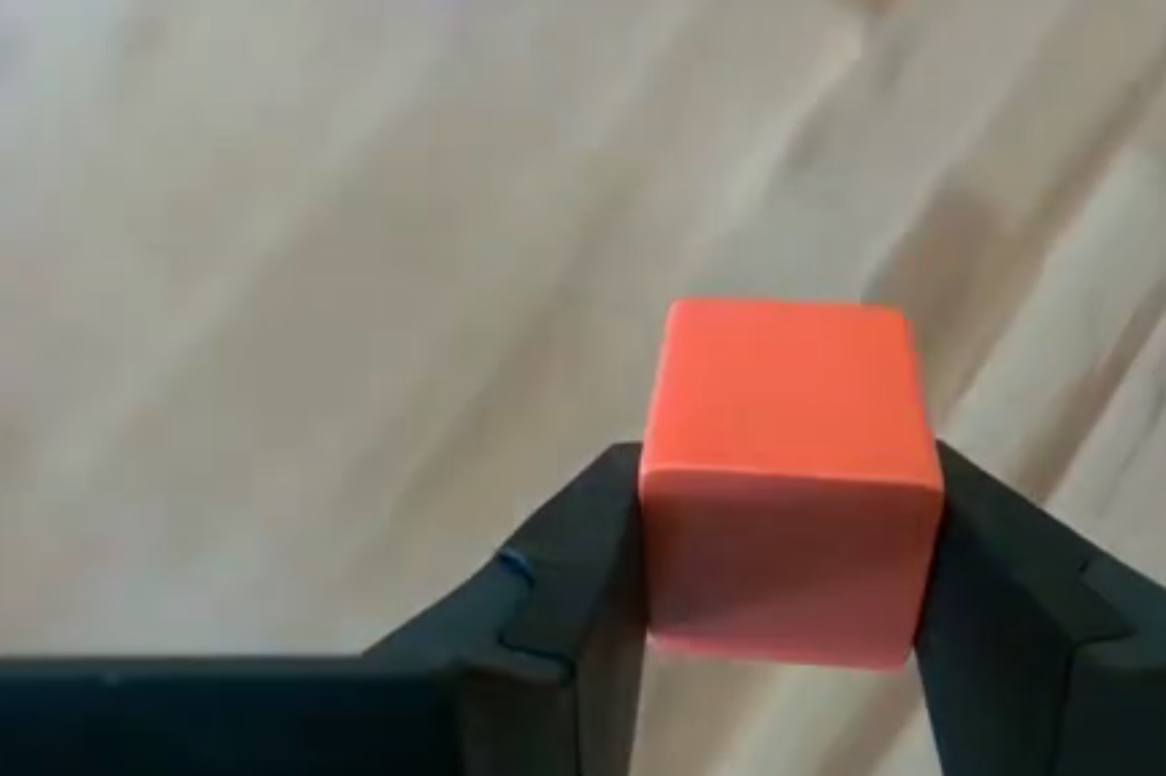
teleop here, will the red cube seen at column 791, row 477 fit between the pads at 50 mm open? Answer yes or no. yes
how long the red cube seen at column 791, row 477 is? Approximately 4.2 cm.
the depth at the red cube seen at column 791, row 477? Looks like 8.6 cm.
